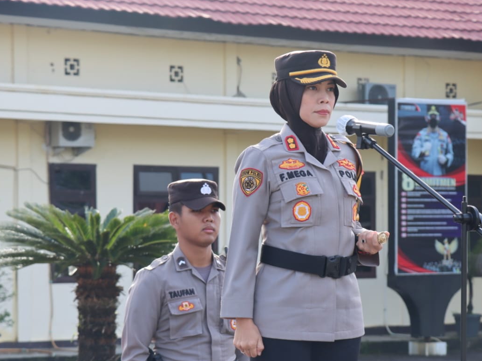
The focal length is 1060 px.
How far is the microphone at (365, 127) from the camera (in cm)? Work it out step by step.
Edge pixels: (336, 123), (394, 129)
True size parallel to the image plane ≈ 26.8 cm
Size in the image = √((394 - 336)² + (129 - 123)²) = 58 px
Distance = focal length × true size / size in the image = 1060 × 26.8 / 58 = 489.8 cm
